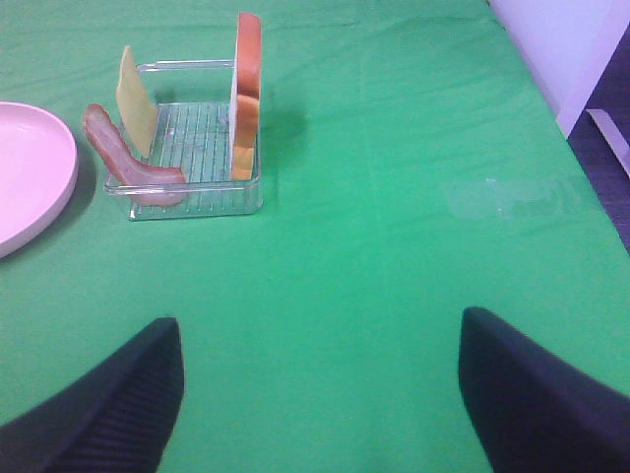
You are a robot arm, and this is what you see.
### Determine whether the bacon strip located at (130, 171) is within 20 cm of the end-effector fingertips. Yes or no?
no

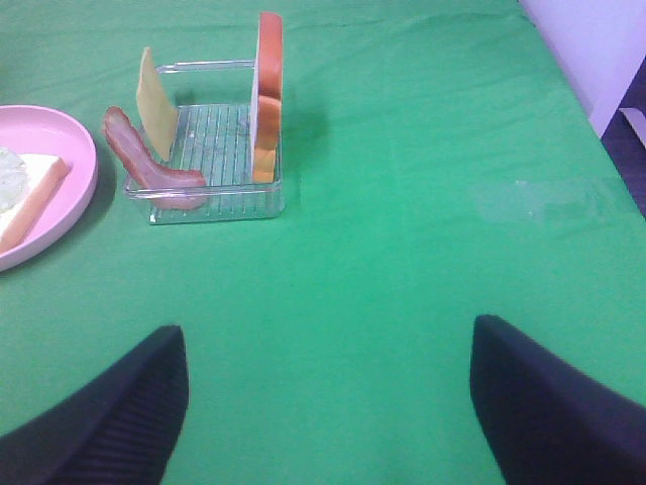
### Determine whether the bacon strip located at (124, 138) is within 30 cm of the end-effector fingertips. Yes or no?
no

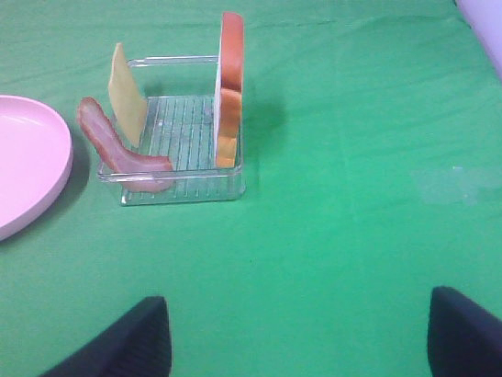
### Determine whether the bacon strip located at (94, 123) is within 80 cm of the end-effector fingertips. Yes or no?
yes

